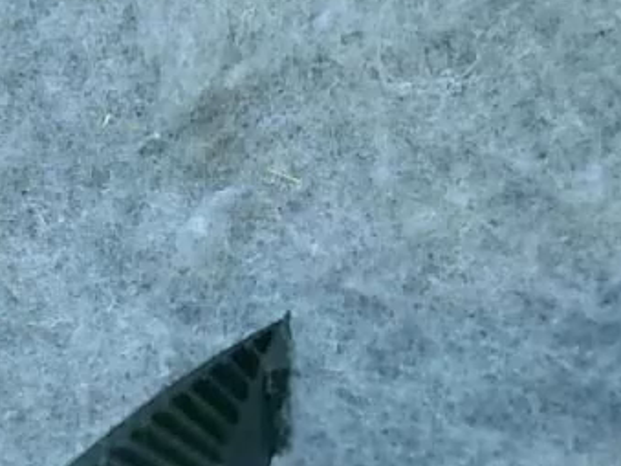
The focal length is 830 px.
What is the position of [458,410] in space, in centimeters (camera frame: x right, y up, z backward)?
(2.3, -2.8, -13.1)

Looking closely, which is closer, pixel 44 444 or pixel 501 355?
pixel 501 355

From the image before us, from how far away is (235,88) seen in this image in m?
0.147

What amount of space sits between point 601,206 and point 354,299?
0.042m

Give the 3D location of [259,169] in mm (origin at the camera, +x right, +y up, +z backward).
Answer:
(-9, 11, -144)

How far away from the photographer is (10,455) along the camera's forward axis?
15.9 cm

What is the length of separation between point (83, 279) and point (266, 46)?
55mm

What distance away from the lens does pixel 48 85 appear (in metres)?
0.160

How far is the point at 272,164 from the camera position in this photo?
5.65 inches

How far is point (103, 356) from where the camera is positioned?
0.153m

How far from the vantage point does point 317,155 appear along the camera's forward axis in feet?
0.463

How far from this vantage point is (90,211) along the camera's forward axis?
6.11 inches

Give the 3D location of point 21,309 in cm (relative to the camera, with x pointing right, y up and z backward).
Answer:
(-5.5, -1.5, -15.9)

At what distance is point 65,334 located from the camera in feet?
0.511

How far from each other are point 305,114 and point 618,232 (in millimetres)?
54

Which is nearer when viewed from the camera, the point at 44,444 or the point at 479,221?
the point at 479,221

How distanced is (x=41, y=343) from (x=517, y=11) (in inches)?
4.11

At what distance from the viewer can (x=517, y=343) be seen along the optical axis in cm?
12.9
